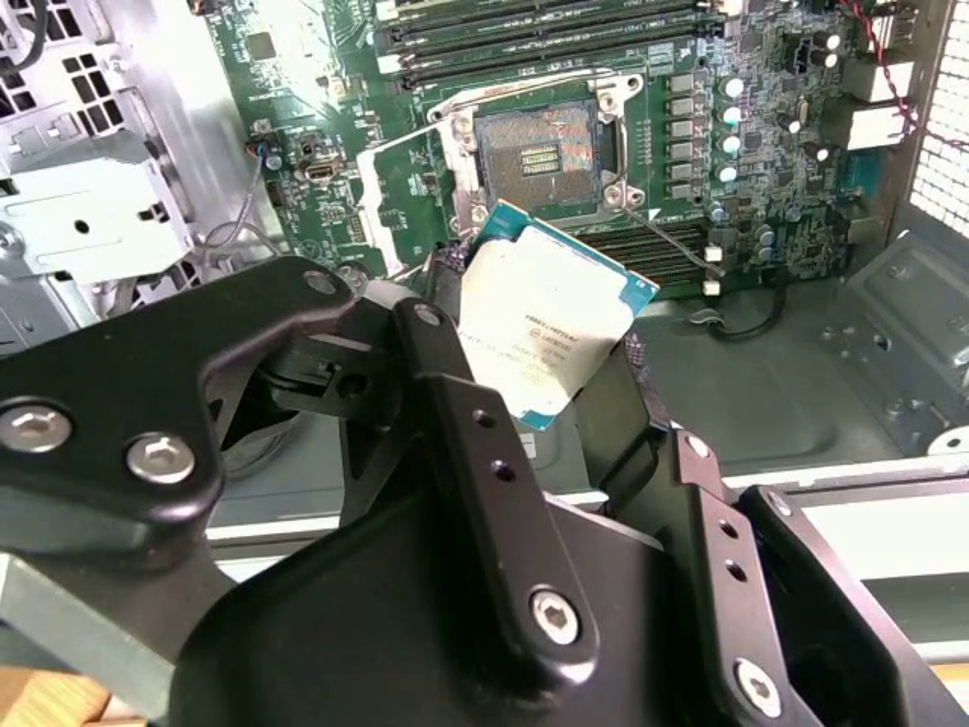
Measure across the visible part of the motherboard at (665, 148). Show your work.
Physical size ≈ 30.0 cm
Endpoints: (268, 148), (881, 148)
Size in pixels = 881 − 268 = 613 px
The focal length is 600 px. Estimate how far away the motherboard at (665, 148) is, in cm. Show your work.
Distance from the camera = focal length × physical size / size in pixels = 600 × 30.0 / 613 = 29.4 cm
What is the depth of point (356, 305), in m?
0.114
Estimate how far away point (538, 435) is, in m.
0.272
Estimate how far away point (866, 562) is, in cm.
24.0
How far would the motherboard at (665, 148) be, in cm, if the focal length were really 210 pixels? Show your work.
Distance from the camera = focal length × physical size / size in pixels = 210 × 30.0 / 613 = 10.3 cm
